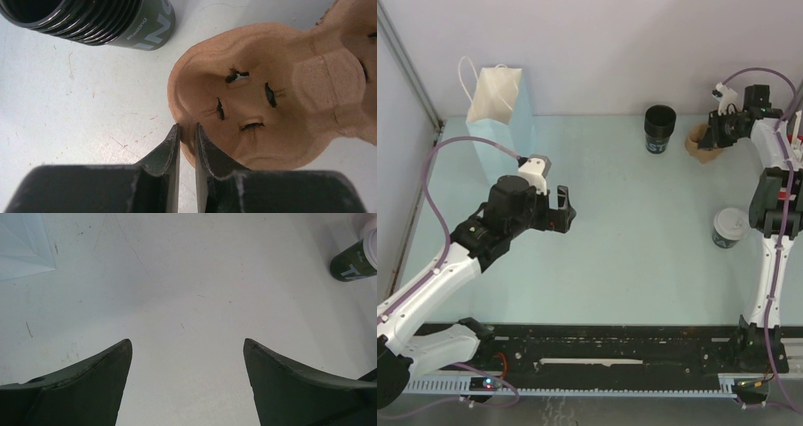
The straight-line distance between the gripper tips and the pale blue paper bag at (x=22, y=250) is 26.5 cm.
